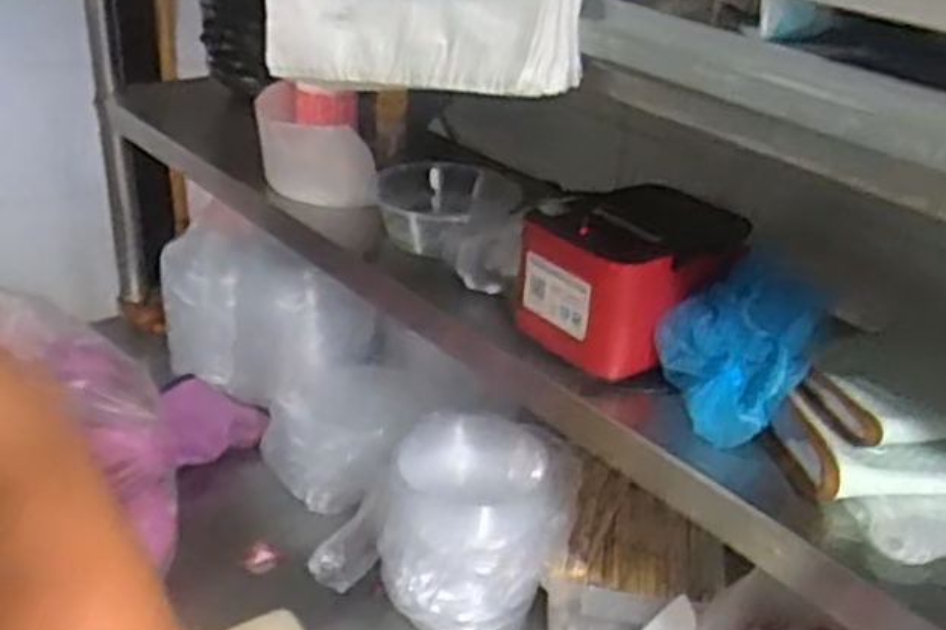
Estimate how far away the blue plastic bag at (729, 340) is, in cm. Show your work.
Edge pixels: (680, 398), (819, 299)
True span ≈ 12.1 cm
Span in the image = √((819 − 680)² + (398 − 299)²) = 171 px
Focal length ≈ 990 px
Depth = focal length × true span / span in the image = 990 × 12.1 / 171 = 70.1 cm
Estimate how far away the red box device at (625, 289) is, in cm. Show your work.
Edge pixels: (520, 251), (746, 249)
True span ≈ 17.4 cm
Span in the image = √((746 − 520)² + (251 − 249)²) = 226 px
Depth = focal length × true span / span in the image = 990 × 17.4 / 226 = 76.2 cm
